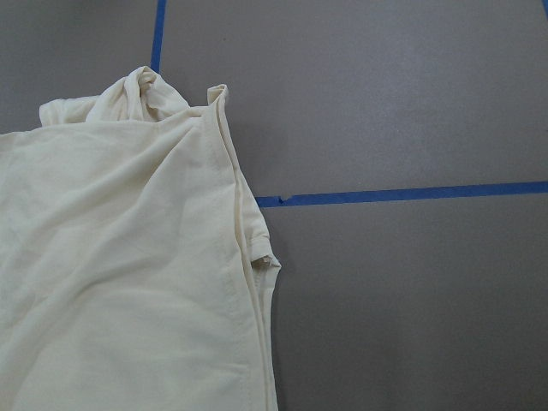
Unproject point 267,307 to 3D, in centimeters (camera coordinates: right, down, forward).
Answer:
(-0.6, 8.3, 31.5)

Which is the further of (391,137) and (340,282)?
(391,137)

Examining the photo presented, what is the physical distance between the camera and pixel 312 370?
0.978 feet

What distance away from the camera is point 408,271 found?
1.034 feet

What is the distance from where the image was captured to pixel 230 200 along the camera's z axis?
349 mm

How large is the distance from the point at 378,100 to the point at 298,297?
0.196m

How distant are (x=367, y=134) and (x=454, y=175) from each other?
0.082 metres

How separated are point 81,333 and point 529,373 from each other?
0.344 m

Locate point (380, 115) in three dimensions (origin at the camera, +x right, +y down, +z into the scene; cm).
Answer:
(9.7, -8.2, 36.5)

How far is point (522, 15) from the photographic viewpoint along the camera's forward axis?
385mm

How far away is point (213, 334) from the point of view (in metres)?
0.313

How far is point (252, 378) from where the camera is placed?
0.298m

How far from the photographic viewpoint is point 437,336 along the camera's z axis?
29.6 cm

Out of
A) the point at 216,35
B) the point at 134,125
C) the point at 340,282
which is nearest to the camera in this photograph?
the point at 340,282

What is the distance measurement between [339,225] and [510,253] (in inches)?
5.29

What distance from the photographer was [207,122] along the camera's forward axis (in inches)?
14.50

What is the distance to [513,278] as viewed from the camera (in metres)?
0.304

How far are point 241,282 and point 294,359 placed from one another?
0.239 feet

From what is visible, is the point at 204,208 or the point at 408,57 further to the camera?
the point at 408,57

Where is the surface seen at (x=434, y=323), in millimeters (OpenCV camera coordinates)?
(121, 90, 300)

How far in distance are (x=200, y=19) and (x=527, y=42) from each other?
1.080 feet

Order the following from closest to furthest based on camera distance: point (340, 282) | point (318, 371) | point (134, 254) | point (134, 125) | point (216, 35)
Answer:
point (318, 371), point (340, 282), point (134, 254), point (134, 125), point (216, 35)

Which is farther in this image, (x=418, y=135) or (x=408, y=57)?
(x=408, y=57)
